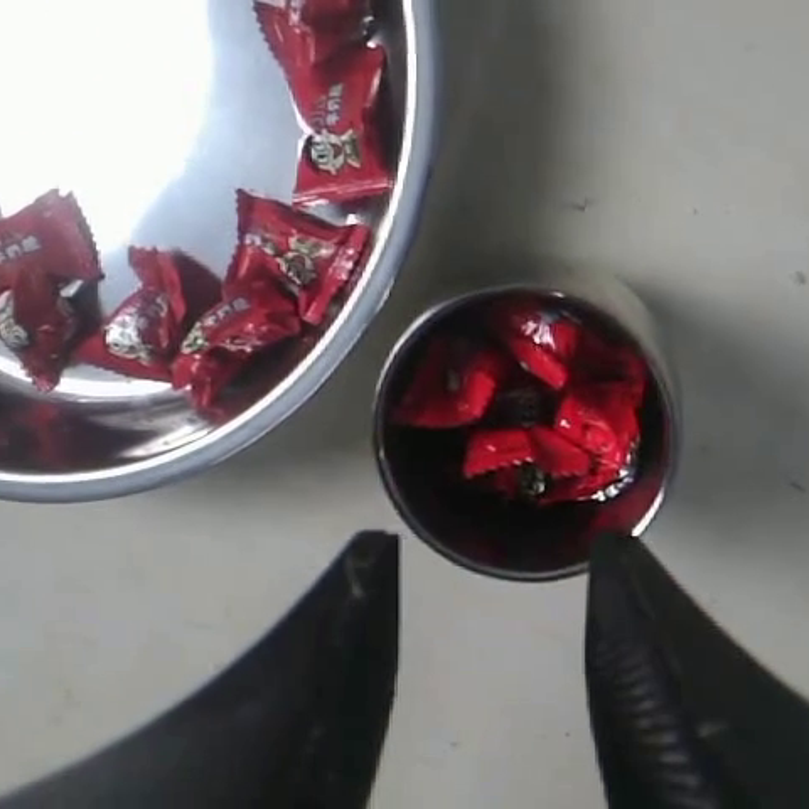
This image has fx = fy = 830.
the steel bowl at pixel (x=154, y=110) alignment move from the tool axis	4.0 in left and 2.2 in up
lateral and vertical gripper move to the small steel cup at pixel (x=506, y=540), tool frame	0.1 in right and 1.3 in down
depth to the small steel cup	7.5 in
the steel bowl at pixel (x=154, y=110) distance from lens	9.9 in
